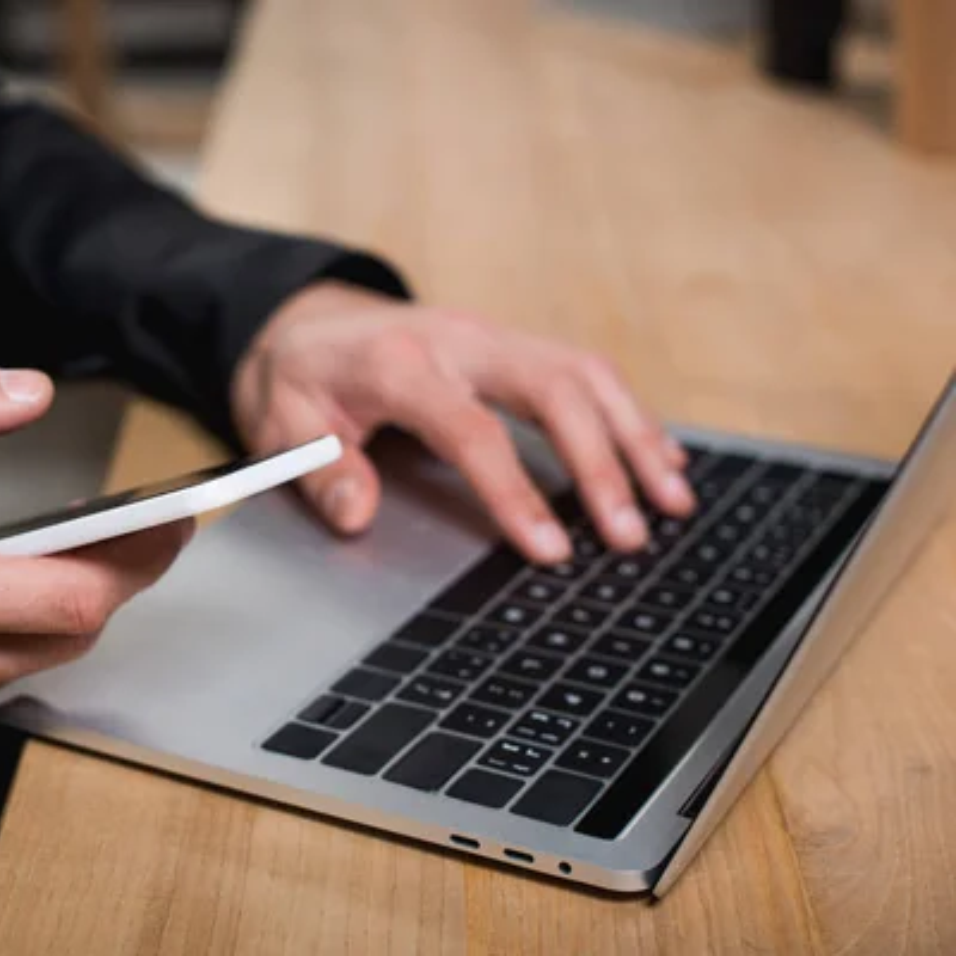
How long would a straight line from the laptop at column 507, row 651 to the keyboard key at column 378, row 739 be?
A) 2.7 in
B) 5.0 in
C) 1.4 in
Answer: A)
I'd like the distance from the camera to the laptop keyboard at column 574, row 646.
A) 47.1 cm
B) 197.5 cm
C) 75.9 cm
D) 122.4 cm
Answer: C)
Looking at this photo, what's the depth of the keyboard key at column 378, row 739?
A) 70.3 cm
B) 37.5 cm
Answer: A)
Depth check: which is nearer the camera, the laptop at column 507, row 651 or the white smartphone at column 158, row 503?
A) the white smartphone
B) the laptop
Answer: A)
